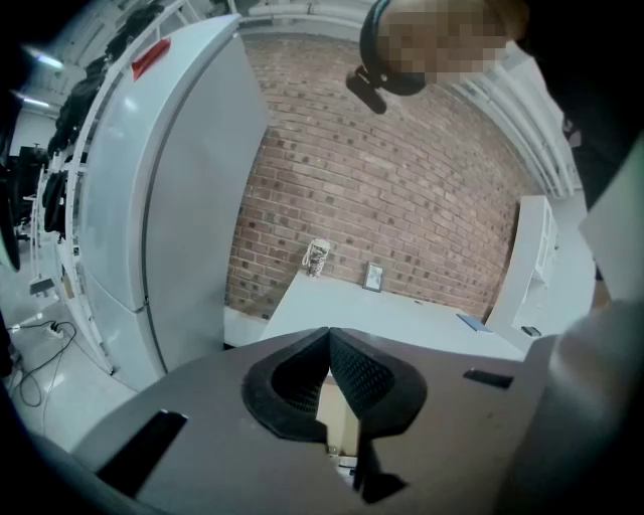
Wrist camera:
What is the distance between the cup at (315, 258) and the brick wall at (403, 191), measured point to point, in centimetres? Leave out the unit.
60
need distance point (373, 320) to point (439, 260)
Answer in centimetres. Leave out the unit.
69
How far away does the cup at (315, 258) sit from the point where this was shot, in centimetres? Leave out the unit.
69
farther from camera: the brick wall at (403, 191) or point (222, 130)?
brick wall at (403, 191)
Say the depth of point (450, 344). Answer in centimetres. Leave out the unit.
41
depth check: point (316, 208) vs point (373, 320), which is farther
point (316, 208)
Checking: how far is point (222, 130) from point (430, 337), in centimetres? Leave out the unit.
101
